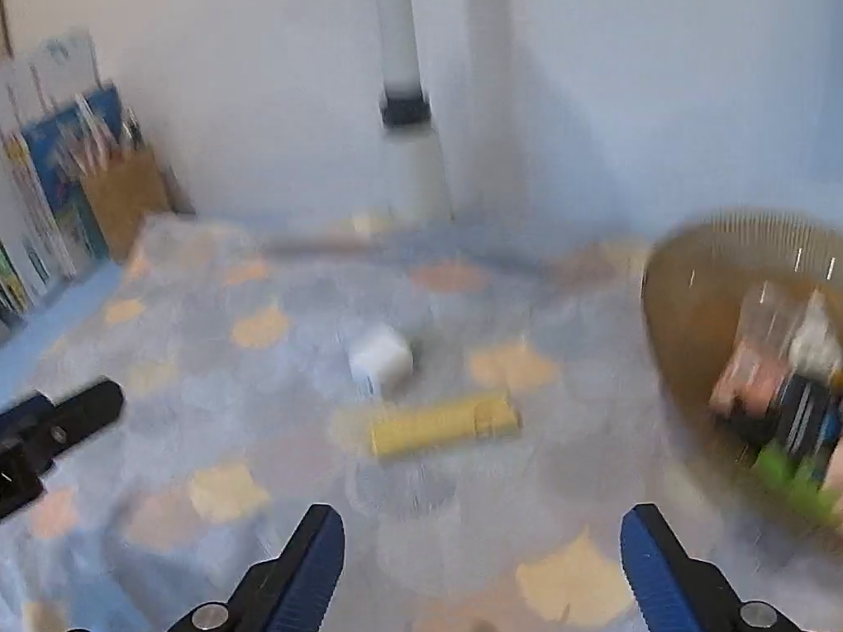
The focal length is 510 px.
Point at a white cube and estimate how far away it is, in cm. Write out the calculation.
Pixel: (378, 358)
Opposite edges: (359, 381), (404, 336)
Size in the image = √((404 - 359)² + (381 - 336)²) = 64 px
Actual size ≈ 3.7 cm
Distance = focal length × actual size / size in the image = 510 × 3.7 / 64 = 29.5 cm
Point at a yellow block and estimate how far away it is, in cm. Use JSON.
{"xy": [445, 426], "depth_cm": 26.9}
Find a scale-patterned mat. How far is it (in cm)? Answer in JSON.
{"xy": [209, 524], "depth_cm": 23.7}
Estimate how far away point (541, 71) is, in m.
0.349
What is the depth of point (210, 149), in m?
0.474
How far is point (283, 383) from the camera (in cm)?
31.3
